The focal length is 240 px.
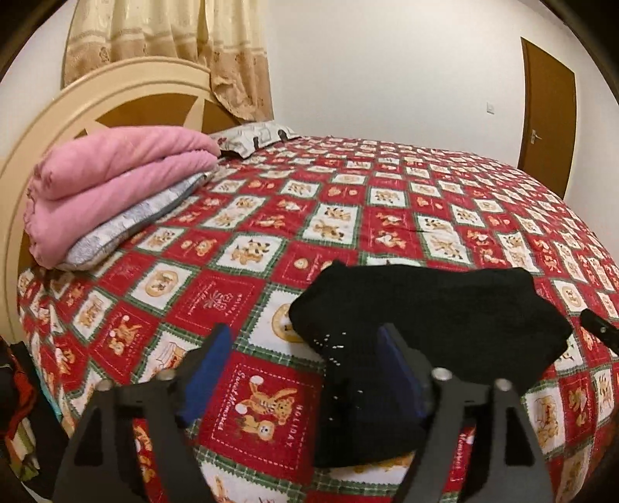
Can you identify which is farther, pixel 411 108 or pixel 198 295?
pixel 411 108

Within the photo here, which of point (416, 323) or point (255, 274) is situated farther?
point (255, 274)

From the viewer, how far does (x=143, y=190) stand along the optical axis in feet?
1.325

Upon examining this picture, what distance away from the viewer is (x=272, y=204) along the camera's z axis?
0.462 m

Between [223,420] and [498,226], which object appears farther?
[498,226]

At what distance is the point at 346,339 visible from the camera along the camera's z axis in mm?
162

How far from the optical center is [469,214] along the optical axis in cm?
43.3

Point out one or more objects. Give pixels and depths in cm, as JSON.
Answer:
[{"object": "bedspread", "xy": [271, 216], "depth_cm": 41.7}, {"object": "black pants", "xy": [426, 310], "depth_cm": 19.0}]

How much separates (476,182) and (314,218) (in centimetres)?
65.2

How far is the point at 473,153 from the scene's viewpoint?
3.765ft

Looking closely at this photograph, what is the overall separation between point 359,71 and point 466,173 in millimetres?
1624

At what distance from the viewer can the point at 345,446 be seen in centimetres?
11.7

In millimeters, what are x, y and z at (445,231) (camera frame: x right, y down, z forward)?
(255, -56, 363)

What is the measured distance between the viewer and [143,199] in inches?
16.61

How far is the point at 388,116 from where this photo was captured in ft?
5.719

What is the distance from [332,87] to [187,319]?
225.1 centimetres

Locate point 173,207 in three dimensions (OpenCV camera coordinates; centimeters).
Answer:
(-30.6, -13.4, 49.2)

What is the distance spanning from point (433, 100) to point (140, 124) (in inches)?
87.40
